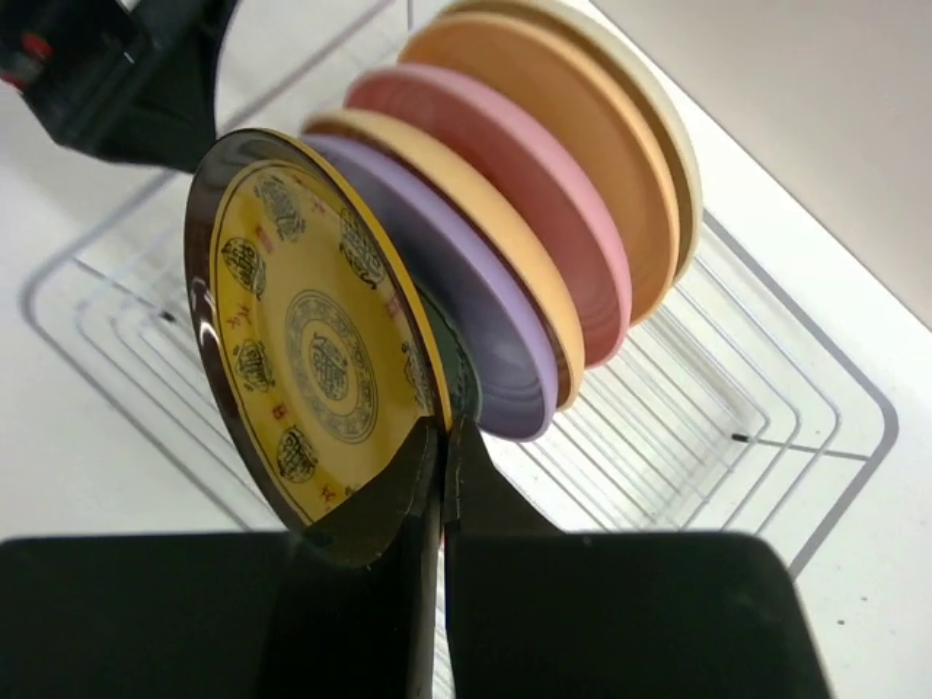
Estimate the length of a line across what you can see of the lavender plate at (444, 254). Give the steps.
Real size ≈ 15.1 cm
Edges: (371, 148), (545, 429)
Apparent size = √((545 - 371)² + (429 - 148)²) = 331 px
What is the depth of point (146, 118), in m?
0.220
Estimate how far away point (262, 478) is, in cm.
23.6
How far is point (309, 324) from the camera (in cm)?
19.9
